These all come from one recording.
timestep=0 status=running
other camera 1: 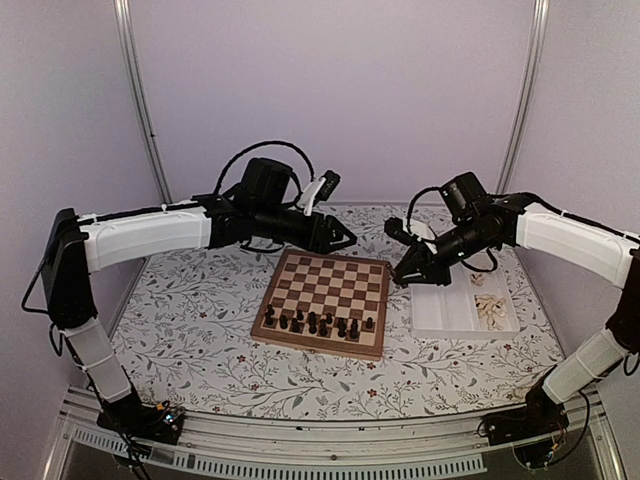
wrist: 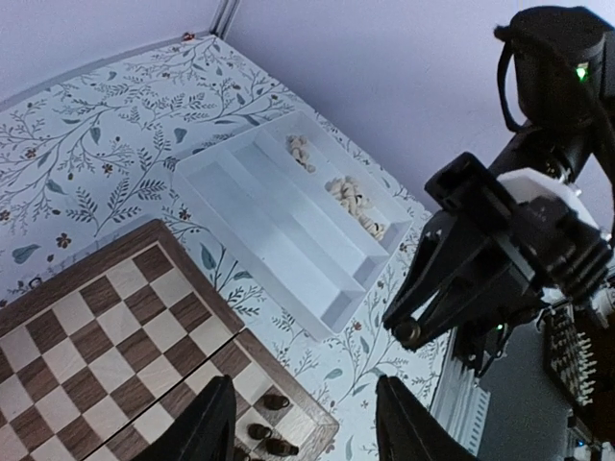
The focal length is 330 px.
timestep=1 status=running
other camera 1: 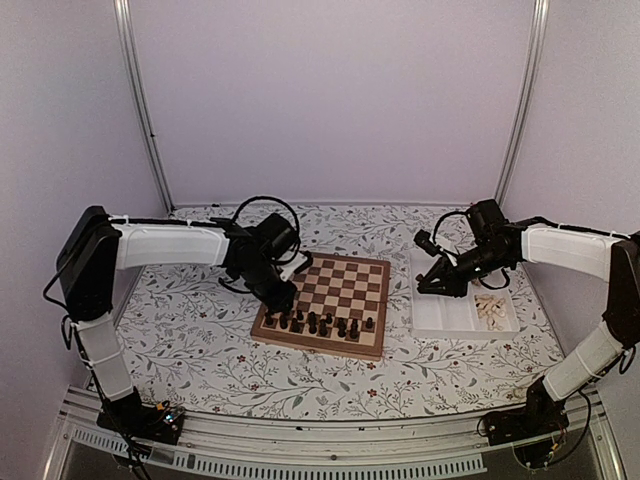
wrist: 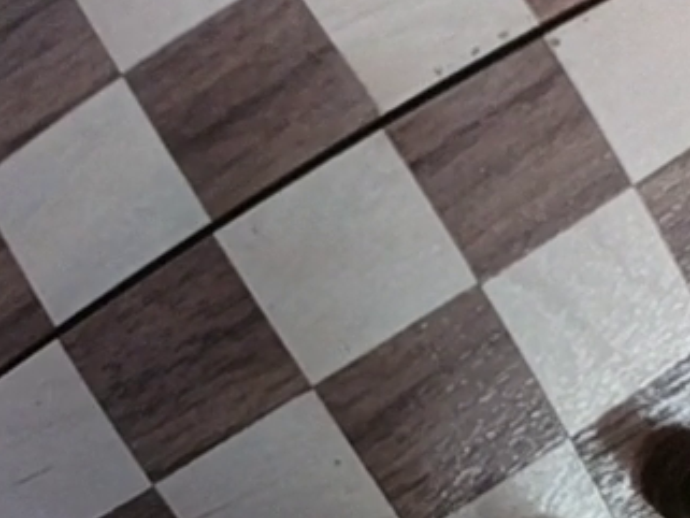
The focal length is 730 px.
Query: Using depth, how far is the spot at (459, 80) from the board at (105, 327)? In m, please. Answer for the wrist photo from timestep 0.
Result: about 0.621 m
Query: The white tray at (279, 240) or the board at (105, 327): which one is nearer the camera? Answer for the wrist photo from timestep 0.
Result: the board
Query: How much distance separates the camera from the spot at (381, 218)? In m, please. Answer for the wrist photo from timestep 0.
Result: about 0.522 m
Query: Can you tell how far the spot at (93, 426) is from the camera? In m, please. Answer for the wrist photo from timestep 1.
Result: about 0.111 m
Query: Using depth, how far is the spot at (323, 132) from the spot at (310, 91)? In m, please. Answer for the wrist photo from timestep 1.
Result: about 0.007 m
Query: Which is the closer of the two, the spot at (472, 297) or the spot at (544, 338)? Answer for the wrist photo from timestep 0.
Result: the spot at (472, 297)
